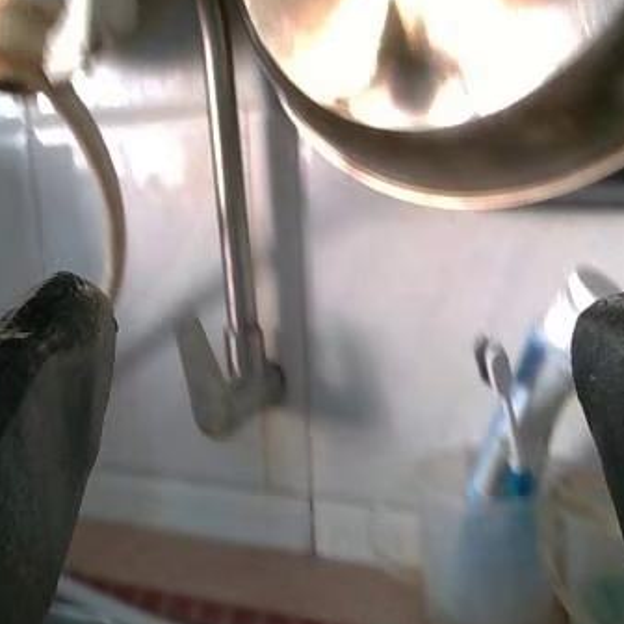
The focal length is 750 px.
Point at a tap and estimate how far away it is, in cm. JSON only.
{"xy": [513, 450], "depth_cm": 33.4}
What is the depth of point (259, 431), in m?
0.47
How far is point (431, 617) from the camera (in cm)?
38.1
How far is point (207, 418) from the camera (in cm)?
39.6
